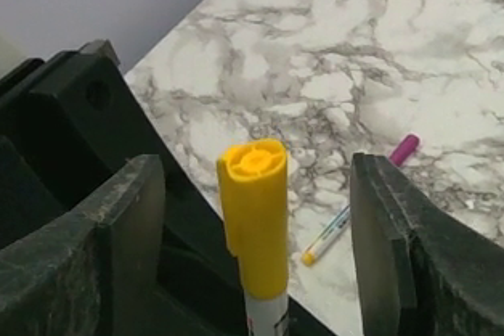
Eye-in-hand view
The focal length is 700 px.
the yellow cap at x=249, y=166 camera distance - 12.9cm.
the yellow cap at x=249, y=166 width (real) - 1.2cm.
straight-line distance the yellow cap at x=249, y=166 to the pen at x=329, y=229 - 44.4cm.
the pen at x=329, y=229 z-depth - 55.9cm.
